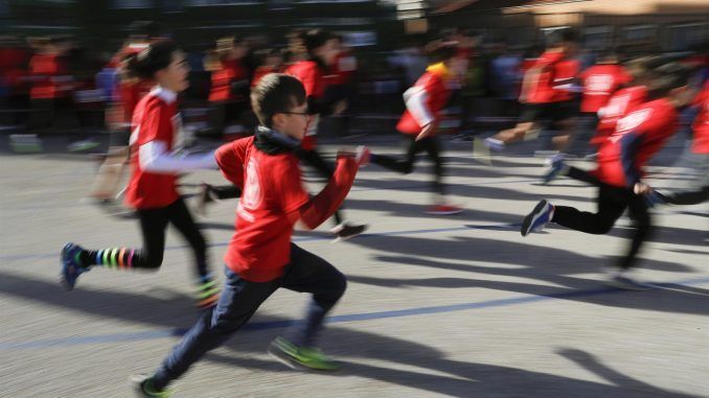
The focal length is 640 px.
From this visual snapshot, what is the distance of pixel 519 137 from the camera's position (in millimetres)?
8023

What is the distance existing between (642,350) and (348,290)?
1807 mm

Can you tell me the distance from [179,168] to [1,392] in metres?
1.35

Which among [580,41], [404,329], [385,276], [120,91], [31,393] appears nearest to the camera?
[31,393]

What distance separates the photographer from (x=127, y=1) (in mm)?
11516

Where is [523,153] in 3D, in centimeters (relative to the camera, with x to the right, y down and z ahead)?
(232, -63, 886)

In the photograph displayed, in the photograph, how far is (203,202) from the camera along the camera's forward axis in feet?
16.8

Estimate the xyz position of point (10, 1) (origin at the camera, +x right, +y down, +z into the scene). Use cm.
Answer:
(-595, -342, 1116)

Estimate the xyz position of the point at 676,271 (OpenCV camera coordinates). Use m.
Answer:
(2.31, 0.52, 4.63)

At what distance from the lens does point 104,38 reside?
11484 mm

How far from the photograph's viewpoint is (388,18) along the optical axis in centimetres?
1170

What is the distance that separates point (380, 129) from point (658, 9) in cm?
1048

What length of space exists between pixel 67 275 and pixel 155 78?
1.33 meters

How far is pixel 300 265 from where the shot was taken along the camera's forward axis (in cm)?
297

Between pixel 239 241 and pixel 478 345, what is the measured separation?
59.8 inches

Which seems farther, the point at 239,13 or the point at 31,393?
the point at 239,13

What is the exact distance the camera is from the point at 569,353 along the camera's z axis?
3.41 m

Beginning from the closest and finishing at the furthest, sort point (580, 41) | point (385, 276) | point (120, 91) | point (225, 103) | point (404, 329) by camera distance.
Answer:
point (404, 329) → point (385, 276) → point (120, 91) → point (225, 103) → point (580, 41)

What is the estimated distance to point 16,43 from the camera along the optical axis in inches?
429

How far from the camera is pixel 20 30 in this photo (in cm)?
1119

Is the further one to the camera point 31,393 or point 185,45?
point 185,45

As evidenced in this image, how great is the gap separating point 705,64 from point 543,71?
8.60 ft
